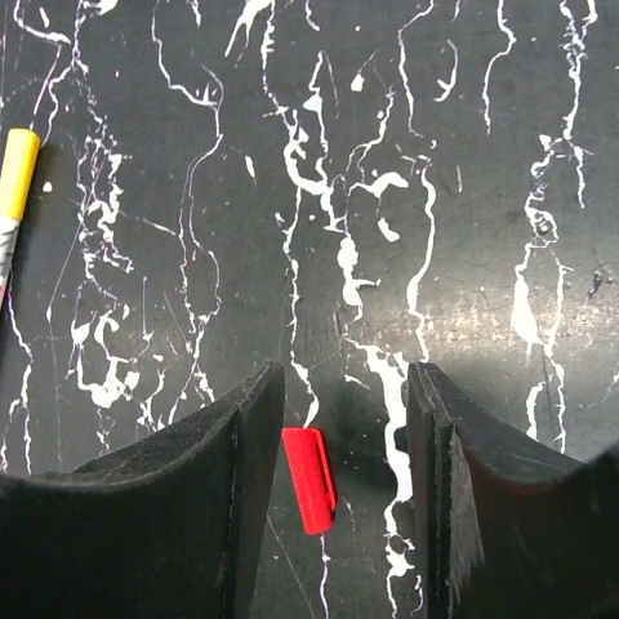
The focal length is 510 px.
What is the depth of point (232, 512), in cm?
9.1
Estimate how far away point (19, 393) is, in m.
0.230
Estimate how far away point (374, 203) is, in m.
0.213
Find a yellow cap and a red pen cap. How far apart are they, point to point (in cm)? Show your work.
Yellow cap: at (23, 142), depth ≈ 23.3 cm
Red pen cap: at (303, 444), depth ≈ 19.6 cm
Offset across the image ≈ 18.8 cm
Depth offset = 23.3 - 19.6 = 3.7 cm
Total distance = √(offset across the image² + depth offset²) = √(18.8² + 3.7²) = 19.2 cm
